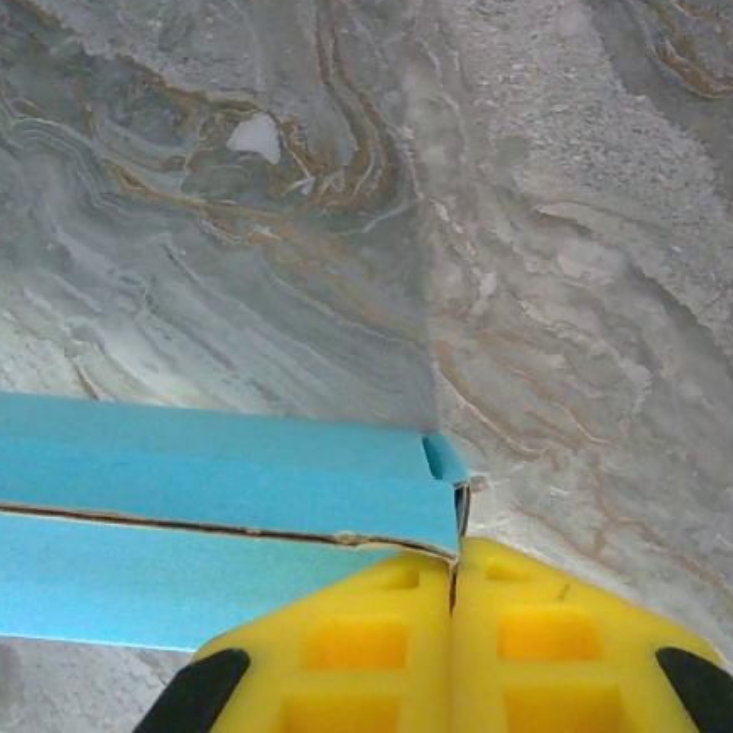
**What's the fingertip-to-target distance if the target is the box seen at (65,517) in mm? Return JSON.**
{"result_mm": 57}

